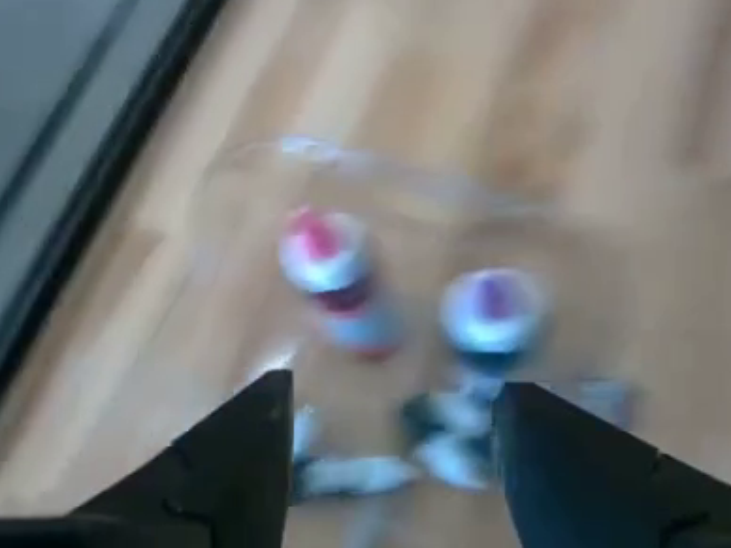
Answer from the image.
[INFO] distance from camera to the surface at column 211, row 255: 45 centimeters.
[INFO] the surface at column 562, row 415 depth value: 9 centimeters.
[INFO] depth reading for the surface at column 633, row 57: 47 centimeters.
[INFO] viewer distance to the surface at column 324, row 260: 29 centimeters.
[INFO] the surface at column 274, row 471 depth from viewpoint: 8 centimeters.
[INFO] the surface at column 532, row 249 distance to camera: 40 centimeters.
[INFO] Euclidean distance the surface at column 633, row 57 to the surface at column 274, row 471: 48 centimeters.
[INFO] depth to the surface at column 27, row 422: 41 centimeters.
